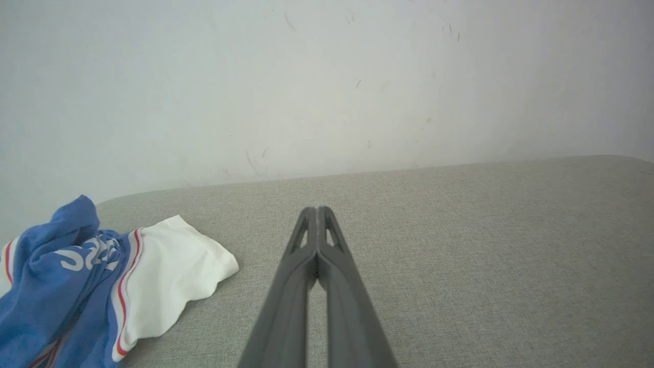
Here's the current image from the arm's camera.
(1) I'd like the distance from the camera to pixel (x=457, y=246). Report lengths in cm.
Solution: Around 27.0 centimetres
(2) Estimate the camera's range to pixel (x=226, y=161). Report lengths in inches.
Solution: Around 21.7 inches
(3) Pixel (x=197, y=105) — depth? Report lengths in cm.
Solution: Around 48.1 centimetres
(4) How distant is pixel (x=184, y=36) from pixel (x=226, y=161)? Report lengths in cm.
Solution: Around 24.4 centimetres
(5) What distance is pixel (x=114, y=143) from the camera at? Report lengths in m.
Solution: Around 0.509 metres
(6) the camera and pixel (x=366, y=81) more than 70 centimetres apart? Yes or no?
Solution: No
